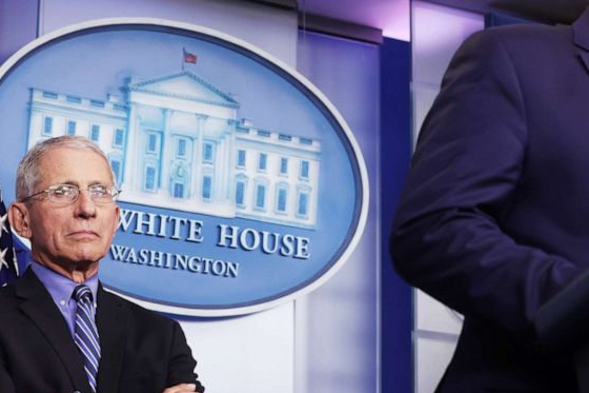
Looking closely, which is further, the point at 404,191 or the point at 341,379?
the point at 341,379

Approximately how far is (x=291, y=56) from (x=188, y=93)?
1.67ft

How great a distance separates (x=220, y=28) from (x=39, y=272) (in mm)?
2085

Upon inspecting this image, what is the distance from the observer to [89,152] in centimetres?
354

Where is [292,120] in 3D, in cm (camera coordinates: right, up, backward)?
(-1, 29, -515)

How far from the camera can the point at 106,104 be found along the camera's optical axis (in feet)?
16.0

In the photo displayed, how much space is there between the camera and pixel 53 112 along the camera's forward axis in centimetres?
472

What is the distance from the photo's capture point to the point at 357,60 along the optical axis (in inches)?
221

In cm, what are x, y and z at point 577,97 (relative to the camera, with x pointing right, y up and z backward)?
(35, 12, -169)

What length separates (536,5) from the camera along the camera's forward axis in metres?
5.75

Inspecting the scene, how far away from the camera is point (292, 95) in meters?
5.17

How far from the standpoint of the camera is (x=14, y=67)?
183 inches

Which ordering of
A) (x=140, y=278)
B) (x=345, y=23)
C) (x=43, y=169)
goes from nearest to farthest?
(x=43, y=169)
(x=140, y=278)
(x=345, y=23)

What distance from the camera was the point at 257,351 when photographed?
16.0 ft

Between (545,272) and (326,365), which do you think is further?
(326,365)

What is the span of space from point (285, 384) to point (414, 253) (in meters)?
3.40

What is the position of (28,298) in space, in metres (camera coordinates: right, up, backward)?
(-0.64, -0.24, -3.22)

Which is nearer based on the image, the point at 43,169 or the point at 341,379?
the point at 43,169

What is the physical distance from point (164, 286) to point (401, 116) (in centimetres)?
135

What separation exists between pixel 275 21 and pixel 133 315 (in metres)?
2.25

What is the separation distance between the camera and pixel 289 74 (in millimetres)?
5167

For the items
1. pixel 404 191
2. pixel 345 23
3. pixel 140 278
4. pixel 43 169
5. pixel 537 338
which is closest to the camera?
pixel 537 338

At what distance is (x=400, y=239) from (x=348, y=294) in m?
3.64
